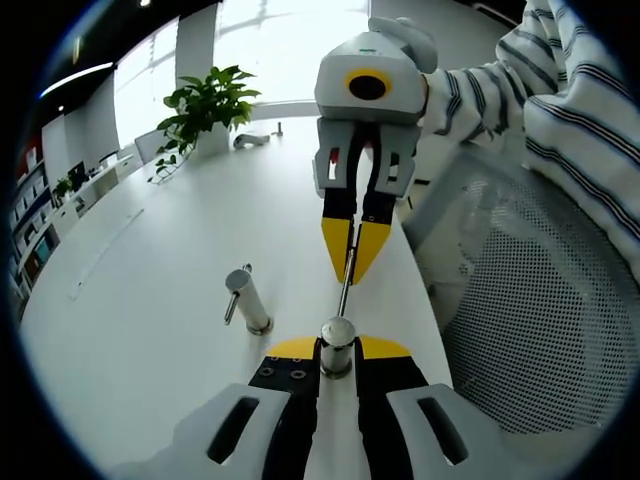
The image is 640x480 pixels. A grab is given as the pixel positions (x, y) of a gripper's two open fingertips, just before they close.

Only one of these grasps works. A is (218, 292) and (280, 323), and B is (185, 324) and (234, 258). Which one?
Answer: A

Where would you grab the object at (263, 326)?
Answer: [[227, 298], [270, 313]]

